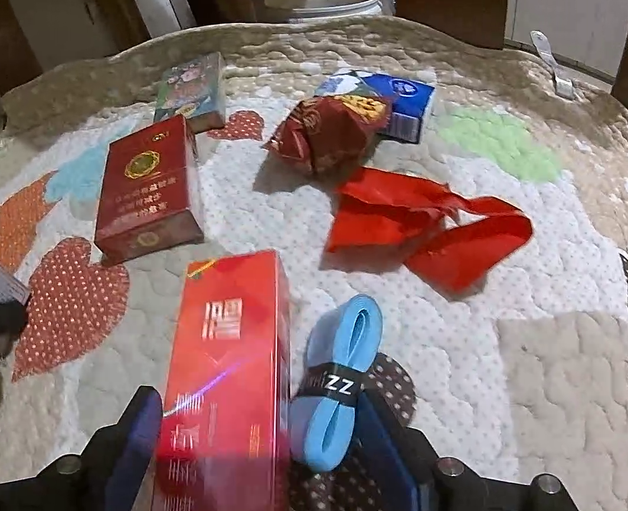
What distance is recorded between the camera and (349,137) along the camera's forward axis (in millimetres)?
170

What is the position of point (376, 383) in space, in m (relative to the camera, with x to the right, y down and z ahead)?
(0.026, 0.049, 0.136)

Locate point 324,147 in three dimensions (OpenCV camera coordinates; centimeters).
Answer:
(0.7, -5.5, 17.8)

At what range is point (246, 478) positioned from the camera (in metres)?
0.092

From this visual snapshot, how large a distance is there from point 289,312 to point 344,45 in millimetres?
230

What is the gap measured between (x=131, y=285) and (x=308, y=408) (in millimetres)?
115

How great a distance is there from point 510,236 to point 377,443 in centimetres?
9.7

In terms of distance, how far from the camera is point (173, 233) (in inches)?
6.83

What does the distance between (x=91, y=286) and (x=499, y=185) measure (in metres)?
0.239

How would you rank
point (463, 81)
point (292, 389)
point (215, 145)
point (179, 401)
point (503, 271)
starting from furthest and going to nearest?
point (463, 81) → point (215, 145) → point (503, 271) → point (292, 389) → point (179, 401)

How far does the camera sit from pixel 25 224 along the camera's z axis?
8.67 inches

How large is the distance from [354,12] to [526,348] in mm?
762

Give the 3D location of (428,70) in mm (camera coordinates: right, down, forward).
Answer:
(98, -152, 262)

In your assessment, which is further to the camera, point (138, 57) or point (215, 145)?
point (138, 57)

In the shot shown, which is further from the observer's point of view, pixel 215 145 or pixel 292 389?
pixel 215 145

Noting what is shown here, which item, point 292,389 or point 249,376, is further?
point 292,389

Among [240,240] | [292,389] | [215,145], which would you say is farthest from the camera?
[215,145]

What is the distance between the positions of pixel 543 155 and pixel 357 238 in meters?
0.163

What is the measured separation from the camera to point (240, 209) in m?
0.194

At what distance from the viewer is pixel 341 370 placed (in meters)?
0.119

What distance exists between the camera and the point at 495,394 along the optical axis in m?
0.128

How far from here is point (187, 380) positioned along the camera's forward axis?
0.381 ft

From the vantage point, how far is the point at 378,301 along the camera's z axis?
0.514 ft
